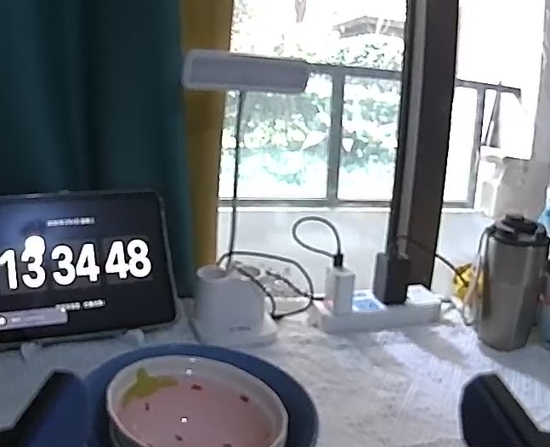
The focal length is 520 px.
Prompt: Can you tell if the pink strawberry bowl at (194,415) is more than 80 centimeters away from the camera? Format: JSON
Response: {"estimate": false}

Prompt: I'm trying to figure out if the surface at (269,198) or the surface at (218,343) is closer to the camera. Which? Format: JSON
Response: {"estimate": "surface at (218,343)"}

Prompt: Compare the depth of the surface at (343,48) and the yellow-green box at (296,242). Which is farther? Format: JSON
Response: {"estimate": null}

